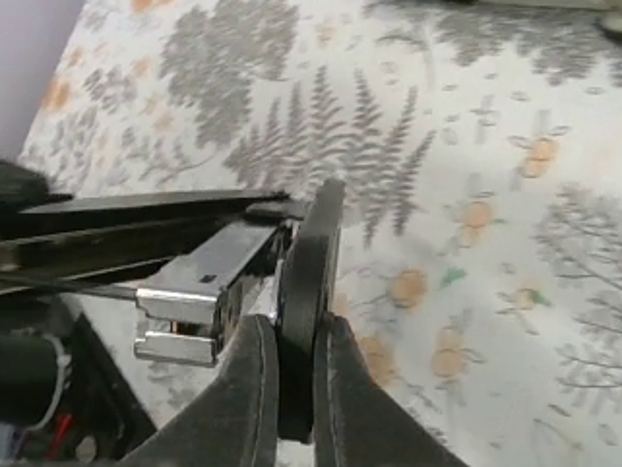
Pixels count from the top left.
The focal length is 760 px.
**Question:** i need the depth for the surface at x=495, y=311
(in cm) A rough figure will do. Don't use digits.
**Answer:** twenty-nine centimetres

**Question:** What's the spatial distance between the surface at x=243, y=221 and the surface at x=590, y=444 (cm)? A rough figure will do. Don't use digits.
**Answer:** fourteen centimetres

**Question:** Which sits in front relative to the camera, the surface at x=363, y=105 or the surface at x=529, y=243?
**Answer:** the surface at x=529, y=243

**Question:** What's the range from the camera to the surface at x=425, y=57 (cm)? A rough figure will do. Don't use digits.
**Answer:** thirty-five centimetres

**Question:** Range to the surface at x=243, y=221 (cm)? A rough figure will do. Don't use digits.
**Answer:** nineteen centimetres

**Question:** I want the one farther from the camera, the surface at x=560, y=41 or the surface at x=590, y=444.
**Answer:** the surface at x=560, y=41

**Question:** Distance between the surface at x=363, y=105 and the surface at x=495, y=311 please
(in cm) A rough figure will do. Don't use digits.
**Answer:** thirteen centimetres

